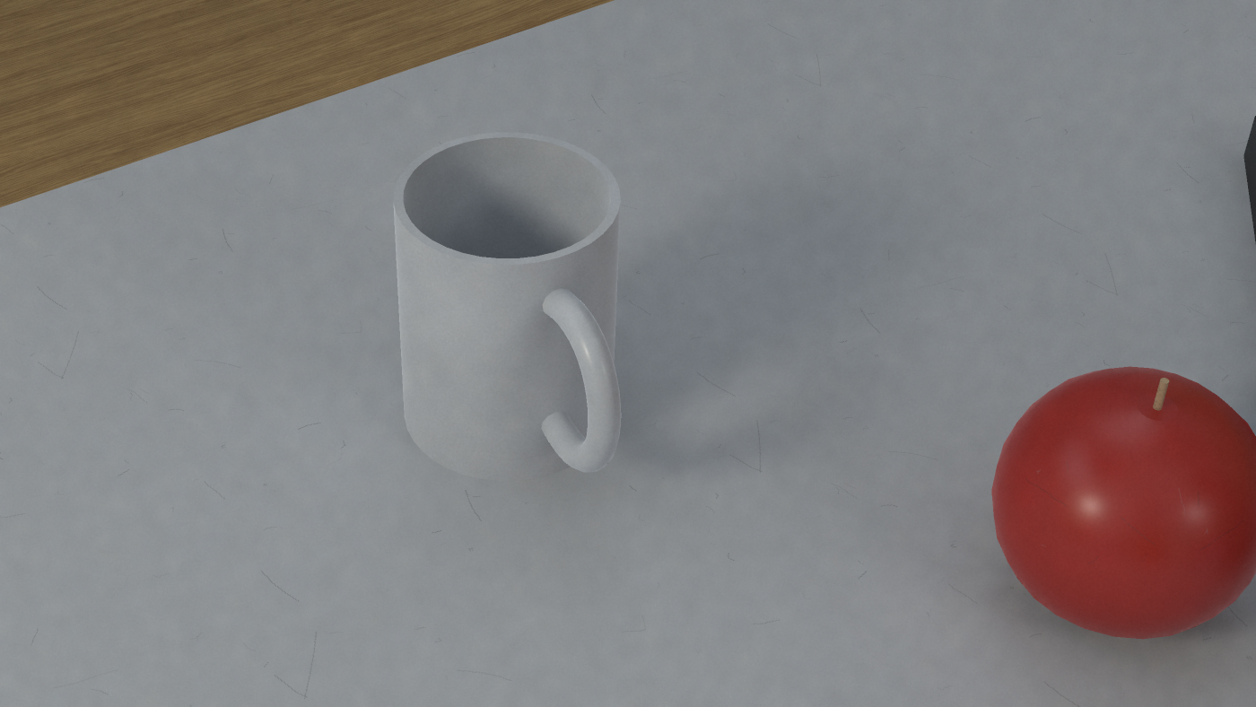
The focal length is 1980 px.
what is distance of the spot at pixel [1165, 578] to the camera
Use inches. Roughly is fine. 22 in
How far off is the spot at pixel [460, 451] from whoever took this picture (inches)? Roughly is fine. 25 in
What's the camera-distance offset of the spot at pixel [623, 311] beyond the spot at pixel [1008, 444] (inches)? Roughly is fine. 5 in
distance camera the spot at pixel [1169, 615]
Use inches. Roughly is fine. 22 in
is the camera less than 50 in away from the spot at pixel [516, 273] yes
